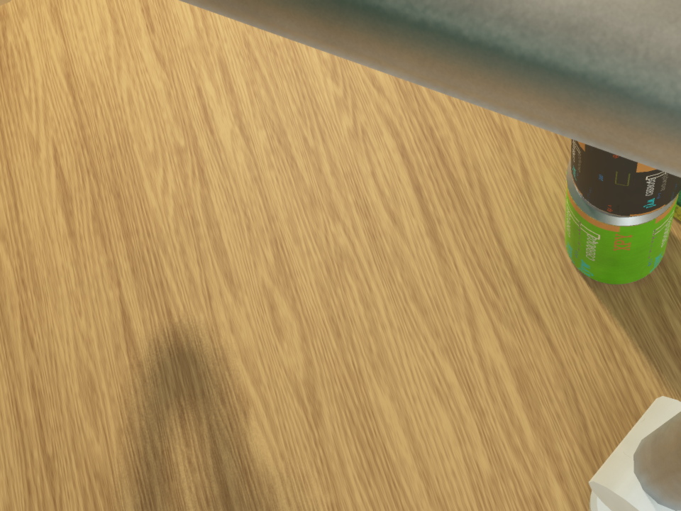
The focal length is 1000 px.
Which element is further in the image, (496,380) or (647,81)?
(496,380)

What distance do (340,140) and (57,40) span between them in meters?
0.309

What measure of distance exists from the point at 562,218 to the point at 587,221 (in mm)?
109

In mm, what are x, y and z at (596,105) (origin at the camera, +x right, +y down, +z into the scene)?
(55, -32, 214)

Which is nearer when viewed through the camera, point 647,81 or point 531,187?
point 647,81

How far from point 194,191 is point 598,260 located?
13.53 inches

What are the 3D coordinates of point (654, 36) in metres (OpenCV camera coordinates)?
(0.064, -0.045, 0.204)

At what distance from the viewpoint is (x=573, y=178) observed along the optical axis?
2.165ft

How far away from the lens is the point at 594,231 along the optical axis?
2.217 ft

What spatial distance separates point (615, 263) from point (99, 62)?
20.08 inches

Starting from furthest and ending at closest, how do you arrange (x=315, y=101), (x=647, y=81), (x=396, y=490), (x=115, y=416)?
(x=315, y=101), (x=115, y=416), (x=396, y=490), (x=647, y=81)

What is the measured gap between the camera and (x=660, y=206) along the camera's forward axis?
2.102 feet

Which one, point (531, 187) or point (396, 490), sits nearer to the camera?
point (396, 490)

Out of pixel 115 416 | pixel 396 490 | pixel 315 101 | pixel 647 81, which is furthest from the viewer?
pixel 315 101

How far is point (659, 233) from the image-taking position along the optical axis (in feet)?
2.231

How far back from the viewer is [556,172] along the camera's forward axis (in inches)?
31.32

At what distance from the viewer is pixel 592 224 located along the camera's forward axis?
0.669 m

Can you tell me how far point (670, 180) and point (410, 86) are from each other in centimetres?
29.8

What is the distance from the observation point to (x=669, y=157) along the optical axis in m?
0.212

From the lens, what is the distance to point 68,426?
2.587 ft

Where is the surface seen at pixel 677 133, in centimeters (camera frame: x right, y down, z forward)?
(6.9, -2.5, 20.6)

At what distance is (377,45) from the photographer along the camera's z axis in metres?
0.248
